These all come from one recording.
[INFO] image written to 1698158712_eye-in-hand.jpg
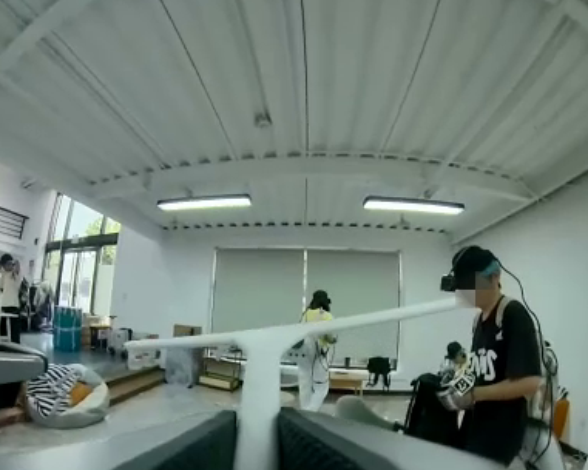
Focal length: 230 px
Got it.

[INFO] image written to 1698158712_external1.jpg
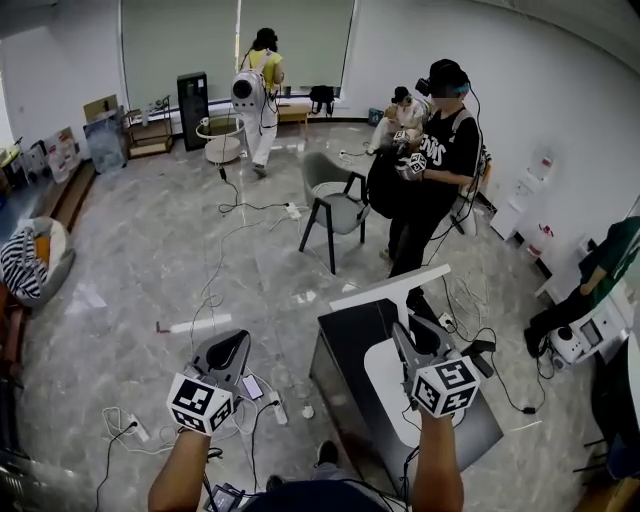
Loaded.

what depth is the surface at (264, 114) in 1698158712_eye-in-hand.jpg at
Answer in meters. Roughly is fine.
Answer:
2.0
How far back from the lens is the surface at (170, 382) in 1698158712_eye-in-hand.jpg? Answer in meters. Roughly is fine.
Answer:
3.1
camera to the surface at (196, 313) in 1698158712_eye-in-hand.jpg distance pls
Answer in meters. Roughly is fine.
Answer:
4.2
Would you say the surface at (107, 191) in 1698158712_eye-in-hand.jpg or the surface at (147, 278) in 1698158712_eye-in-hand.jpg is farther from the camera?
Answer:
surface at (147, 278) in 1698158712_eye-in-hand.jpg
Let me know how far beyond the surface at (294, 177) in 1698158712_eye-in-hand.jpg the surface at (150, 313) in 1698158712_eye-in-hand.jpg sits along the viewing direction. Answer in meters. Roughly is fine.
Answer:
1.5
